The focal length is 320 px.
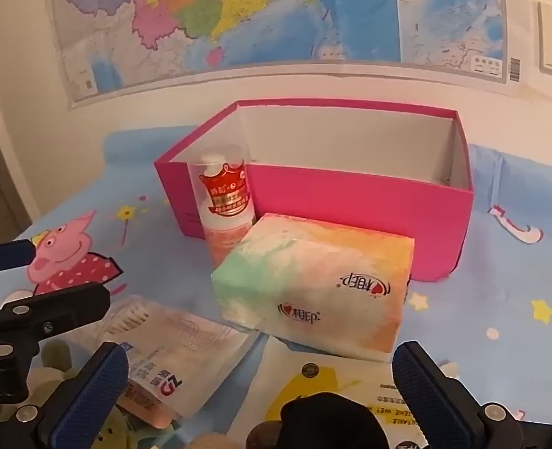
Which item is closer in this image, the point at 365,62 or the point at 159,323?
the point at 159,323

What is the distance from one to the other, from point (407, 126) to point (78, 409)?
36.7cm

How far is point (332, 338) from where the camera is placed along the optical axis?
186 mm

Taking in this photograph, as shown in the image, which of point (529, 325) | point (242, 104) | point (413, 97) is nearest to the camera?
point (529, 325)

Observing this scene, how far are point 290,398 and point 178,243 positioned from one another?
8.31 inches

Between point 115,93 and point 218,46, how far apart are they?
0.957 feet

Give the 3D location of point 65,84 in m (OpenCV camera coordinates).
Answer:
(-0.527, -0.371, 0.639)

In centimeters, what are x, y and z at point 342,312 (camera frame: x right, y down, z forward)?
(3.7, 4.8, 17.1)

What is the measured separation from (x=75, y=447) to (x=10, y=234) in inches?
60.31

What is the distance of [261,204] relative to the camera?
0.261m

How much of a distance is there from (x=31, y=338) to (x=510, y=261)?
35.0cm

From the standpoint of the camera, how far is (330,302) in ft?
0.576

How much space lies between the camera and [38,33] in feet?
1.922

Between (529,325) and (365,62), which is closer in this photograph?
(529,325)

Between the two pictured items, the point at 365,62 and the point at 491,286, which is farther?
the point at 365,62

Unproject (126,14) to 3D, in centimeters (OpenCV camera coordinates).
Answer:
(-26.4, -39.0, 45.0)

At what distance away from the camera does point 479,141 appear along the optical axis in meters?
0.328

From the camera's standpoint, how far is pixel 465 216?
0.629 ft

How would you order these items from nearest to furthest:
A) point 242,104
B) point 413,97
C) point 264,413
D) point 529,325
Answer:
point 264,413, point 529,325, point 413,97, point 242,104

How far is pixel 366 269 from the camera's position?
18.8 cm

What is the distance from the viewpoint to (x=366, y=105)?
13.33 inches

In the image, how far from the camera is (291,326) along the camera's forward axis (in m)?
0.196

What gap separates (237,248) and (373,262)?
91mm
